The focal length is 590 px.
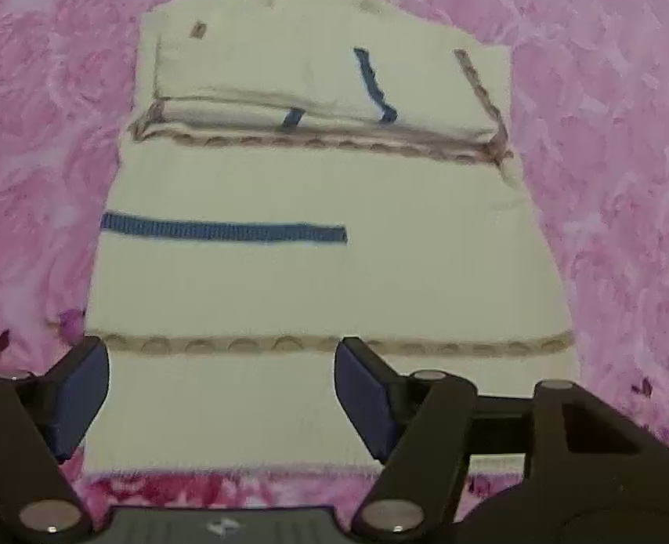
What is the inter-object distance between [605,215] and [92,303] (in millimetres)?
570

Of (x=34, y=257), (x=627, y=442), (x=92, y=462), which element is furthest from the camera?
(x=34, y=257)

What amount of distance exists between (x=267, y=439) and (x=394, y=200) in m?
0.27

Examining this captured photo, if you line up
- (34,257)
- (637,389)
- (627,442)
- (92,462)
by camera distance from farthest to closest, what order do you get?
1. (637,389)
2. (34,257)
3. (92,462)
4. (627,442)

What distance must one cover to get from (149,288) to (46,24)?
1.286 ft

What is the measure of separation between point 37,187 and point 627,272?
2.106ft

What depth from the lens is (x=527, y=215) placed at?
2.024 ft

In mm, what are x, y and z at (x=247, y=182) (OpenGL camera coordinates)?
(-84, 87, -559)

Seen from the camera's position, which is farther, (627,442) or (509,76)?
(509,76)

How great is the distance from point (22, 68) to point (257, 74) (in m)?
0.28

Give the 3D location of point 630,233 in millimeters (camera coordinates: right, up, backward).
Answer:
(363, 38, -645)

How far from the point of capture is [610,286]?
1.977 feet

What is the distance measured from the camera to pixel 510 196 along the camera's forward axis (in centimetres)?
62.4

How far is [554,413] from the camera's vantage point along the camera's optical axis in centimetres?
9.1

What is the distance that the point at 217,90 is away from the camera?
59.5 centimetres

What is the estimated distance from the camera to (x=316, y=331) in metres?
0.50

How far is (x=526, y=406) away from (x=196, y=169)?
19.80 inches

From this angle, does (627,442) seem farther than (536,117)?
No

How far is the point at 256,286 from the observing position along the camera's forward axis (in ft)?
1.67

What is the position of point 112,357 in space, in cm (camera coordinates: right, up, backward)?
(-17.7, -7.2, -44.7)

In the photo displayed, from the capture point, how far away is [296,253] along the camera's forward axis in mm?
532

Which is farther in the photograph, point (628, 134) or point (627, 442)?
point (628, 134)

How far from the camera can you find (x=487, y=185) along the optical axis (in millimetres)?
625
